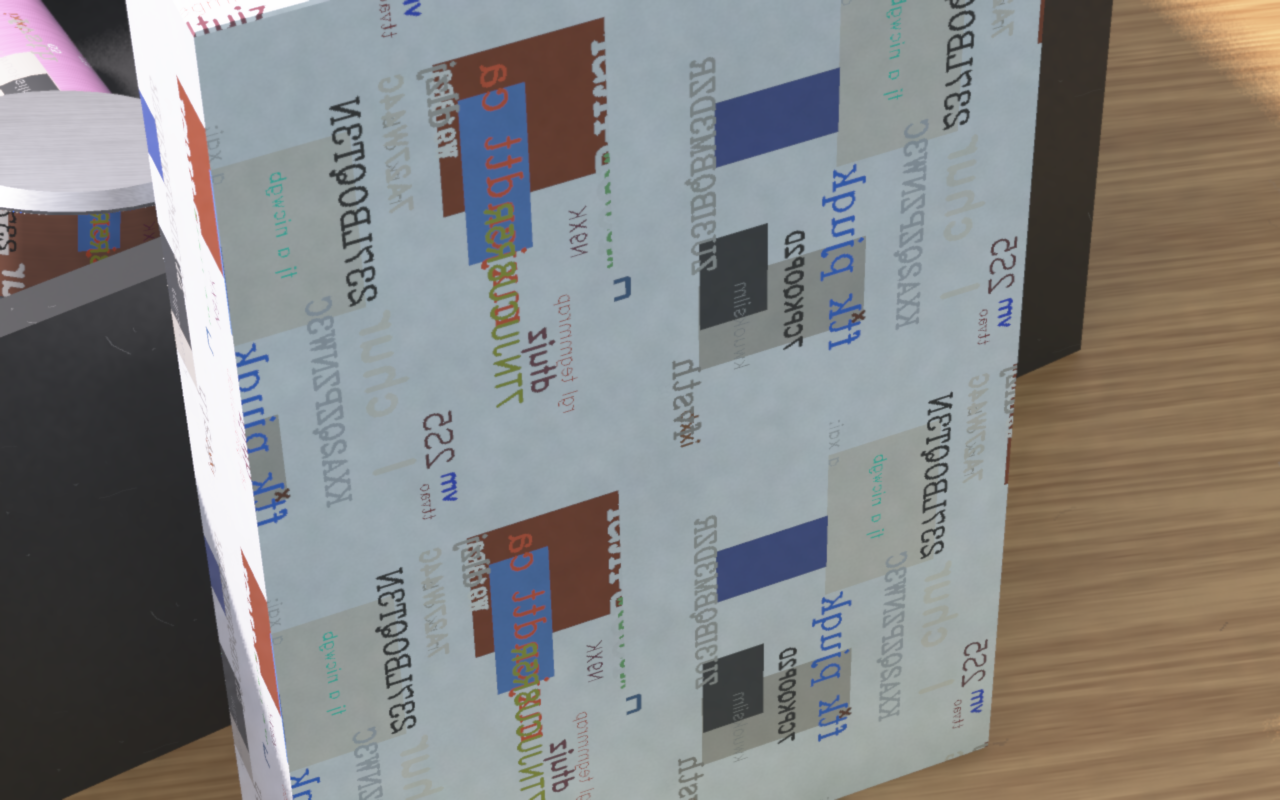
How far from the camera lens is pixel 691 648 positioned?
93.3cm

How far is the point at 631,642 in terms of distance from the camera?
922 millimetres

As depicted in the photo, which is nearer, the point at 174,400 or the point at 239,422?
the point at 239,422

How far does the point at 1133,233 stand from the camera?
3.807 feet

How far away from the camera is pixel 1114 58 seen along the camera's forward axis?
1.221 metres

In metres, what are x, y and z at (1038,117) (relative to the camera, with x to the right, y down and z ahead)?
(0.112, -0.079, 1.044)

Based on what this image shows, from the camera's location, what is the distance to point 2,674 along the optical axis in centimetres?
96.3

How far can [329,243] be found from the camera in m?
0.792

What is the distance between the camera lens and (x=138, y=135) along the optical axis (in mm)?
1029

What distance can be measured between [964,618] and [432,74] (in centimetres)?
26.7

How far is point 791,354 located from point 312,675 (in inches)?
5.39

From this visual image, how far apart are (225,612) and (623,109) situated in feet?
0.641

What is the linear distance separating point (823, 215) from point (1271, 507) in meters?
0.278

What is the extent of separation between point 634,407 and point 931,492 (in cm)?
10.1

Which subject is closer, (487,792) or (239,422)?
(239,422)

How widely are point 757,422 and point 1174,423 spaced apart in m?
0.251

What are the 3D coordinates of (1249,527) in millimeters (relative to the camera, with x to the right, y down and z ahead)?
(176, 37, 1070)

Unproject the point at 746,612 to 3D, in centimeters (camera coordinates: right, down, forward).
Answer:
(2.7, 5.3, 93.2)

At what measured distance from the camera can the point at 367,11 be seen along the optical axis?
75.4 cm

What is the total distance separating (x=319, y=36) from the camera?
75.3cm
